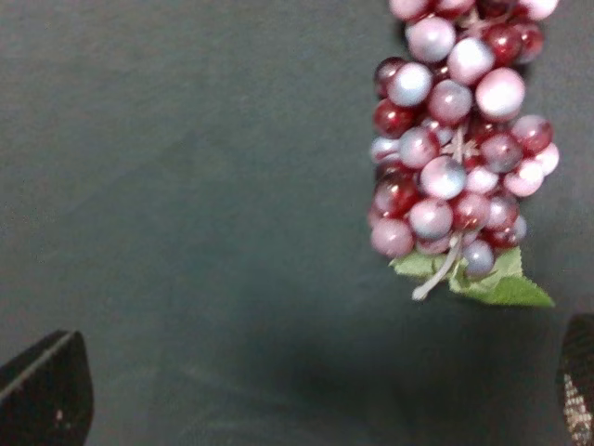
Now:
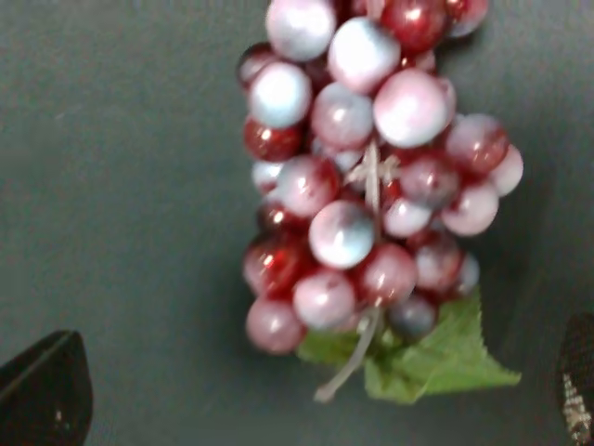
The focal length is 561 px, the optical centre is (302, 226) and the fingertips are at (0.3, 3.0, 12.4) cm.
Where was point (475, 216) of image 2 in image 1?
[529, 181]
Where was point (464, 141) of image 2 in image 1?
[524, 129]
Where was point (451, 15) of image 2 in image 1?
[522, 46]
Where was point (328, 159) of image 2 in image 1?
[433, 132]
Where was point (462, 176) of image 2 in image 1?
[523, 150]
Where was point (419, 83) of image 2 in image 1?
[509, 75]
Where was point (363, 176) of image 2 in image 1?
[451, 151]
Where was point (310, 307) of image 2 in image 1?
[422, 220]
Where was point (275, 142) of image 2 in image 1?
[397, 120]
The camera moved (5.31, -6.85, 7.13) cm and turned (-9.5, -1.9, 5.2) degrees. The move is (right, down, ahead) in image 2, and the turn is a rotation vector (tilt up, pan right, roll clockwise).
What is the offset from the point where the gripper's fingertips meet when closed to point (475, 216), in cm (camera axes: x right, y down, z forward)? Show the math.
Match in image 1: (529, 181)
Lens distortion: small
Without the rotation = (529, 181) rotated by (9.5, 1.9, -5.2) degrees = (549, 61)
Parallax in y = 61 - 216 = -155 px
Pixels from centre = 61 - 226 = -165 px
Depth = (focal length * move down - pixels from centre * move ahead) / parallax = (561 * (-6.85) - (-165) * 7.13) / (-155) = (-3842.85 - (-1176.45)) / (-155) = -2666.4 / (-155) = 17.2 cm
Right of the camera = (x - centre x) * depth / focal length = (475 - 302) * 17.2 / 561 = 5.3 cm
Down from the camera = (y - centre y) * depth / focal length = (216 - 226) * 17.2 / 561 = -0.3 cm
From the fingertips = (right, down, depth) - fingertips = (5.3, -0.3, 17.2) - (0.3, 3.0, 12.4) = (5.0, -3.3, 4.8) cm
Is that point where the fingertips would close? no
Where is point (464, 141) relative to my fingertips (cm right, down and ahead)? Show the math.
Match in image 1: (524, 129)
Lens distortion: small
Without the rotation = (524, 129) rotated by (9.5, 1.9, -5.2) degrees = (542, 5)
Parallax in y = 5 - 141 = -136 px
Pixels from centre = 5 - 226 = -221 px
Depth = (focal length * move down - pixels from centre * move ahead) / parallax = (561 * (-6.85) - (-221) * 7.13) / (-136) = (-3842.85 - (-1575.73)) / (-136) = -2267.12 / (-136) = 16.7 cm
Right of the camera = (x - centre x) * depth / focal length = (464 - 302) * 16.7 / 561 = 4.8 cm
Down from the camera = (y - centre y) * depth / focal length = (141 - 226) * 16.7 / 561 = -2.5 cm
From the fingertips = (right, down, depth) - fingertips = (4.8, -2.5, 16.7) - (0.3, 3.0, 12.4) = (4.5, -5.5, 4.3) cm
Is that point where the fingertips would close? no
